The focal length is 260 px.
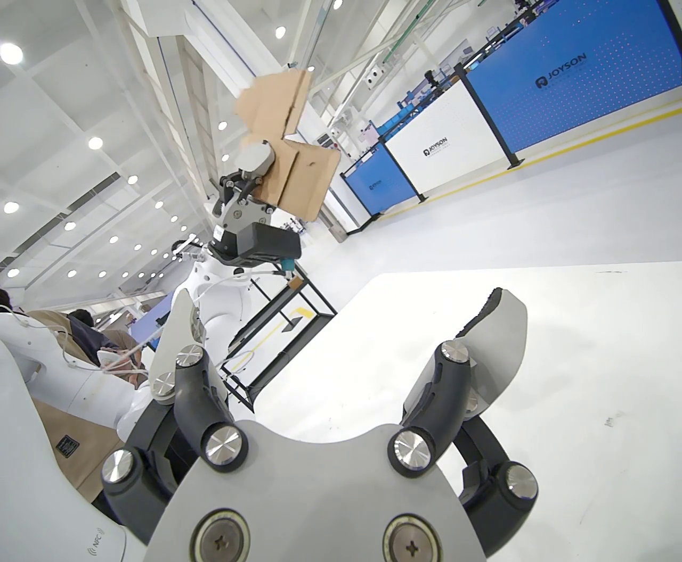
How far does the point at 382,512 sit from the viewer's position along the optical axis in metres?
0.05

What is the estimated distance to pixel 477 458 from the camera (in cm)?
7.7

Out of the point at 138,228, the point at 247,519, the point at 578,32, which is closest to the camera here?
the point at 247,519

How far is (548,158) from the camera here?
213.0cm

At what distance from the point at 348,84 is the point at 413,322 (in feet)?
19.74

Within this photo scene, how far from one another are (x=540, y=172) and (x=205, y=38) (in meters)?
3.45

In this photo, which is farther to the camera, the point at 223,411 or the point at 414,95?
the point at 414,95

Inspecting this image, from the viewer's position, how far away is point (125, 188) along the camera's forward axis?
13.537 ft

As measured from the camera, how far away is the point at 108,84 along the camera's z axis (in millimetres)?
2780

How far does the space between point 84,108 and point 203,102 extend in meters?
1.52

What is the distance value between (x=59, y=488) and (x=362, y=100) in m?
6.37

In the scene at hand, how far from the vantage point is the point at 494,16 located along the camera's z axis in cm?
326.2

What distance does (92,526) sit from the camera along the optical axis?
0.986ft

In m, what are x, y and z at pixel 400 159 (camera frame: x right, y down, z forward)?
(0.898, -1.445, 3.210)

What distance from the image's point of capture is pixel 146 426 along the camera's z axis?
77 mm

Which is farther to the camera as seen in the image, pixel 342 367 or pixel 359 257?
pixel 359 257

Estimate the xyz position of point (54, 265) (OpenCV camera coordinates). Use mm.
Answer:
(-4344, -160, 4003)

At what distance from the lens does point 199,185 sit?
5007 mm

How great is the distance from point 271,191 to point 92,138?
4.29 metres

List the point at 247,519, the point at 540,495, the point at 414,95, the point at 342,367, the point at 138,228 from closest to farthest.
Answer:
the point at 247,519, the point at 540,495, the point at 342,367, the point at 414,95, the point at 138,228

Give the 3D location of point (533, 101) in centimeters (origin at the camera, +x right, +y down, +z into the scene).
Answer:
(169.2, -142.8, 198.2)

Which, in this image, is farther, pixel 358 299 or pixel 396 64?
pixel 396 64

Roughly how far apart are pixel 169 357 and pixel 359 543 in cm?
7.9
